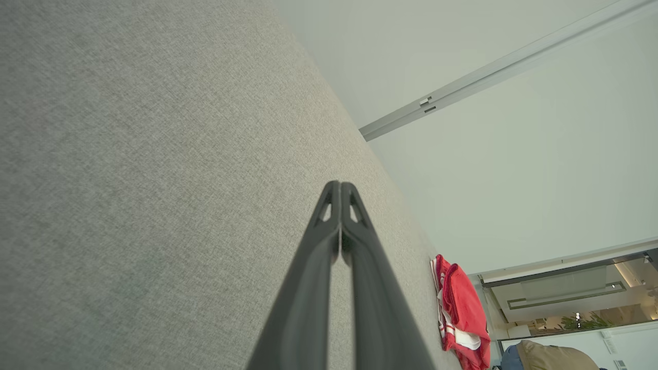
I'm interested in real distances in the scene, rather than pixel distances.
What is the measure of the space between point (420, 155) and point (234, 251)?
78.8 centimetres

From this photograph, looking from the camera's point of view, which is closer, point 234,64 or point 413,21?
point 234,64

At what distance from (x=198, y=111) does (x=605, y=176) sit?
1191 millimetres

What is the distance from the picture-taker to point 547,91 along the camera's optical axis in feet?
2.199

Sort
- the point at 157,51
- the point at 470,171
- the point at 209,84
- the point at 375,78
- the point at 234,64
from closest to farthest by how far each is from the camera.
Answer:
the point at 157,51, the point at 209,84, the point at 234,64, the point at 375,78, the point at 470,171

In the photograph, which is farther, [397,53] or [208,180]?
[397,53]

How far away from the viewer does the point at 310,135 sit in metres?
0.297

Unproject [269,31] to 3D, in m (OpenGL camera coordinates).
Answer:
(-0.076, 0.181, -0.308)

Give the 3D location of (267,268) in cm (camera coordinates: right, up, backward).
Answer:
(-4.7, -6.9, -18.9)

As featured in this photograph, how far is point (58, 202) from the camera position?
109mm

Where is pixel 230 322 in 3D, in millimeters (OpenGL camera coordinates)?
(-64, -93, -158)

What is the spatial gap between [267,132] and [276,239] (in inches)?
3.88

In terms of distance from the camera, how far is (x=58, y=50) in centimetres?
12.3

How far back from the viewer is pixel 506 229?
1012mm

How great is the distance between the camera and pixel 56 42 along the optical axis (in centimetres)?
12.3

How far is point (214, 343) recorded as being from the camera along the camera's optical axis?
0.148 metres

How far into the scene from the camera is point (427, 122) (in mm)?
776

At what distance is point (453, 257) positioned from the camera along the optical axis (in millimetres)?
1175

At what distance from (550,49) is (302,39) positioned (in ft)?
2.052

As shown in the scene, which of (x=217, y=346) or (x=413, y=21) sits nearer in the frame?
(x=217, y=346)

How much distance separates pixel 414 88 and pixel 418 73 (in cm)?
4.3

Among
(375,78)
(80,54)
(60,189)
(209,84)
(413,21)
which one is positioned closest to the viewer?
(60,189)

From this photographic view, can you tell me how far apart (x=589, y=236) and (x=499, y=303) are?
395.9 cm
